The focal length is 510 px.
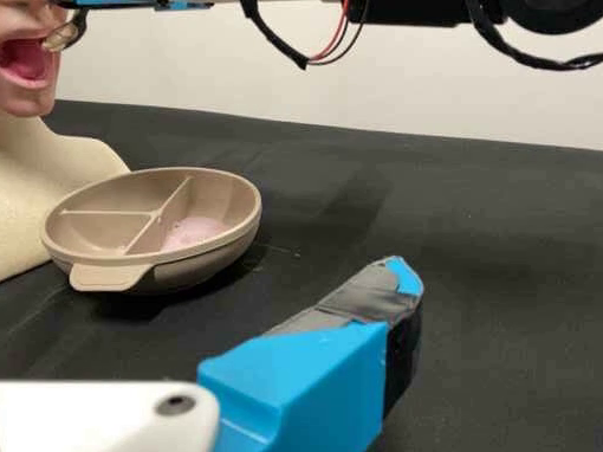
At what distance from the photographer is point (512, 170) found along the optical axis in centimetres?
57.1

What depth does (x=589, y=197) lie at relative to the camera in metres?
0.509

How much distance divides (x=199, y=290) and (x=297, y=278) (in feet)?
0.254

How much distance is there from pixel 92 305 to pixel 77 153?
0.190m

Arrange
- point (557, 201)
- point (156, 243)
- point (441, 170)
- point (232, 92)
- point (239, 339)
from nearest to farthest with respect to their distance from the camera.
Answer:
point (239, 339)
point (156, 243)
point (557, 201)
point (441, 170)
point (232, 92)

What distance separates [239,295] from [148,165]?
0.300 meters

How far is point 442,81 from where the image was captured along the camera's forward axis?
651 millimetres

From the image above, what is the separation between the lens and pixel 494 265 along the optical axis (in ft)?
1.368

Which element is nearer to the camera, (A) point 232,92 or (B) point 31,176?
(B) point 31,176

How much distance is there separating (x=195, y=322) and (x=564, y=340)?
25.5cm

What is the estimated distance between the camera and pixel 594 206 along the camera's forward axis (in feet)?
1.614

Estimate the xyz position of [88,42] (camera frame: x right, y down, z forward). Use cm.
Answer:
(-33.6, -29.1, 83.8)

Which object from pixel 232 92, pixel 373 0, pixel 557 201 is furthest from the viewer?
pixel 232 92

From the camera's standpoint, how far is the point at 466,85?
2.109ft

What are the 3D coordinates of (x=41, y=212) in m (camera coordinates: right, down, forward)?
(-0.223, -0.012, 0.461)

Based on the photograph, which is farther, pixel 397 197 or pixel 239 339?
pixel 397 197

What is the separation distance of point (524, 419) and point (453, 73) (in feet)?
1.543

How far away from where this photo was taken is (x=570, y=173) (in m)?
0.559

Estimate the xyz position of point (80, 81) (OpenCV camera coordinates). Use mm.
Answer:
(-363, -240, 878)

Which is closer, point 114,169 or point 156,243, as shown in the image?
point 156,243

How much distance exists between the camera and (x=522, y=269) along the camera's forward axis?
0.410 metres

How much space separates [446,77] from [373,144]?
4.94 inches

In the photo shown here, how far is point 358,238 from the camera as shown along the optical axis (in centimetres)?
46.5
